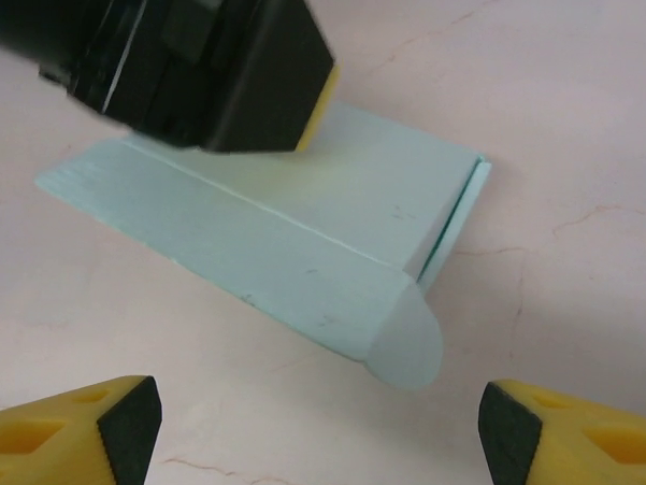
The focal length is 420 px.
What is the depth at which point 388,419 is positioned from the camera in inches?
8.21

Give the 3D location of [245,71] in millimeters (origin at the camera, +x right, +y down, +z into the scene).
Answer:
(-24, -53, 131)

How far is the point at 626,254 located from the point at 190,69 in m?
0.23

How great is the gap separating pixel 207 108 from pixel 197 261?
0.161 feet

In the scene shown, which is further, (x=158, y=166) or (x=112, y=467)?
(x=158, y=166)

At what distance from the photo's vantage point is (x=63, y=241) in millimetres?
277

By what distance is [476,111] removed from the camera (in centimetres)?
27.1

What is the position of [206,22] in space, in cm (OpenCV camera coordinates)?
(-3.0, -5.8, 11.0)

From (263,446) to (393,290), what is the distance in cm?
12.7

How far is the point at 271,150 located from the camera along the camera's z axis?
151 mm

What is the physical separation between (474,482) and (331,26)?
0.31 meters

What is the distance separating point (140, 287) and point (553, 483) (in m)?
0.24

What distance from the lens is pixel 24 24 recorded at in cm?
10.7

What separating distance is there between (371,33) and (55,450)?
1.040 feet

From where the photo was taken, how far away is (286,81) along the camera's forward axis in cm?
14.3

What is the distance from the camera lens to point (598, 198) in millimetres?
238

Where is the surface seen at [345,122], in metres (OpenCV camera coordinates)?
(0.012, -0.064, 0.226)

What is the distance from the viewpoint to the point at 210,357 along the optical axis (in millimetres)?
233

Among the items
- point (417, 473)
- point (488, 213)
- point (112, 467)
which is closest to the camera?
point (112, 467)

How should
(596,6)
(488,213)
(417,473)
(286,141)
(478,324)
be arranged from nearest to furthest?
1. (286,141)
2. (417,473)
3. (478,324)
4. (488,213)
5. (596,6)

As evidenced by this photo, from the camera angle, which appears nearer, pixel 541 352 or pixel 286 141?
pixel 286 141

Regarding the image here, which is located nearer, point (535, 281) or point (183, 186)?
point (183, 186)

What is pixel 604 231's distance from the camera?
0.23 meters
